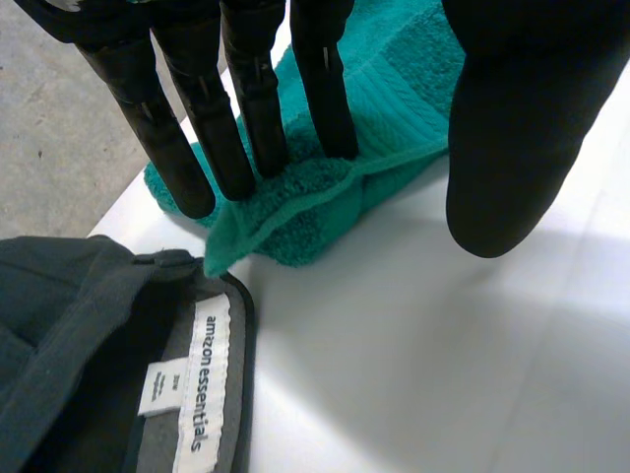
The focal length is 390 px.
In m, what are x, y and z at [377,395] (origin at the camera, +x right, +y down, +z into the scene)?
(0.018, 0.046, 0.114)

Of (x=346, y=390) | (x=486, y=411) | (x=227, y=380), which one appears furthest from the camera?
(x=227, y=380)

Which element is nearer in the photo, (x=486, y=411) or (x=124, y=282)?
(x=486, y=411)

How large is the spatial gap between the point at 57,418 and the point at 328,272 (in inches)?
4.14

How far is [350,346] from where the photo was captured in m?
0.129

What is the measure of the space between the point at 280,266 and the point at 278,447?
2.87 inches

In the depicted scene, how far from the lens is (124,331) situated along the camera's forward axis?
0.159m

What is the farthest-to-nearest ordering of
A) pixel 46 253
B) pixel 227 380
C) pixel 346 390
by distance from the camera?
pixel 46 253 → pixel 227 380 → pixel 346 390

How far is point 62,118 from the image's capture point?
475 mm

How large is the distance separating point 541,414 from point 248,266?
0.127 metres

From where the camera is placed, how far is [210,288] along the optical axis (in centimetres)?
17.0

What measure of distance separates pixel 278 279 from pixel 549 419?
108mm

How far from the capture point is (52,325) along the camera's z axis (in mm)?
171

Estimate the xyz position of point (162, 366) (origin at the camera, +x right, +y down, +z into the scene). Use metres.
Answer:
(-0.061, 0.050, 0.152)

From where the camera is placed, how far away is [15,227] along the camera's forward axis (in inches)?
18.10

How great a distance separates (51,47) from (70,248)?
0.395 m

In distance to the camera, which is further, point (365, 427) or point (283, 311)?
point (283, 311)

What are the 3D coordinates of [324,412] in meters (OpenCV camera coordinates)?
(0.003, 0.054, 0.120)

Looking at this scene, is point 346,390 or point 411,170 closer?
point 346,390

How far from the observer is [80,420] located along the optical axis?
0.137 m

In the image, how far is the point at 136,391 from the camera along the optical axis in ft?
0.480

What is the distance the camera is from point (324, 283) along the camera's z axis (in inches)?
5.99

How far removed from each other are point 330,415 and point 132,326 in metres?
0.094
